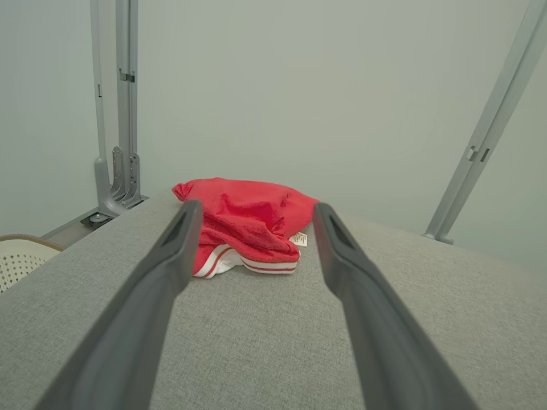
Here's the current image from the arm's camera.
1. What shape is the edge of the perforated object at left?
Its visible edge is curved.
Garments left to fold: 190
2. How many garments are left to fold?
190 garments
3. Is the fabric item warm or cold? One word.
Unknown
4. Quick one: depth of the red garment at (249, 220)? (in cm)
About 30.3cm
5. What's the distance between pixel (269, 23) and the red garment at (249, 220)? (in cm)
About 59.6cm
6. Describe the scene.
A crumpled red cloth item with white striped trim lies on a grey, textured surface. Two dark gripper fingers reach in from the bottom of the view. Behind are pale panels with metal posts, and part of a light perforated object shows at the left edge.
